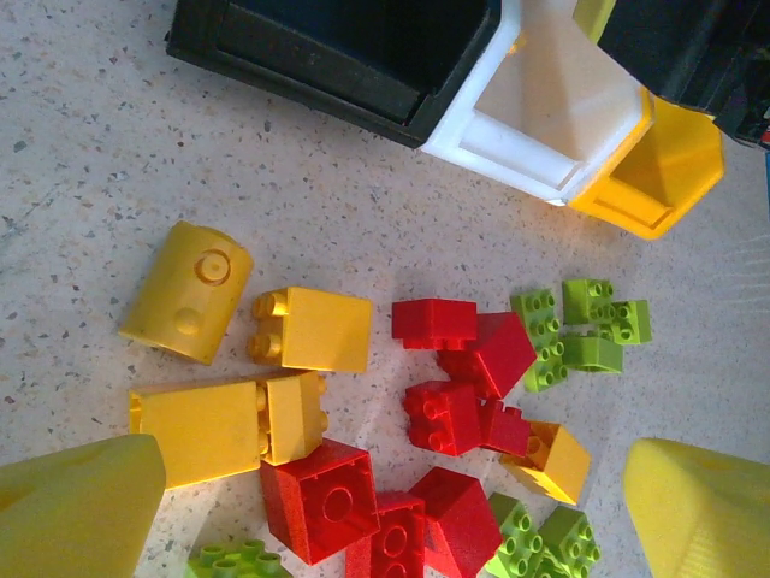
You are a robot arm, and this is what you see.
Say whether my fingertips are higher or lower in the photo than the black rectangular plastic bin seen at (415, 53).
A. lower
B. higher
A

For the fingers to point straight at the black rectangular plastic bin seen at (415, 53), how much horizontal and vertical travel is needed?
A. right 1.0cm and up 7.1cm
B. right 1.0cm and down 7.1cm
A

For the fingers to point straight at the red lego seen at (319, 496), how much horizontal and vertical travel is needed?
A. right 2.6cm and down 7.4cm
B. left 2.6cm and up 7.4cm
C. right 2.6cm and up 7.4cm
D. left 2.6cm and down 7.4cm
D

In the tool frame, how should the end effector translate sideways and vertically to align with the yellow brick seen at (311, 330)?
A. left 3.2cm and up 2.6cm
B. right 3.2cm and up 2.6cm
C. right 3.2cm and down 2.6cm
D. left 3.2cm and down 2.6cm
D

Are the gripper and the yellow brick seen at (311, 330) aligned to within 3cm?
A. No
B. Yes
A

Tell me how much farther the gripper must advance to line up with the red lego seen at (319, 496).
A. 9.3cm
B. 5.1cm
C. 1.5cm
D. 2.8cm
B

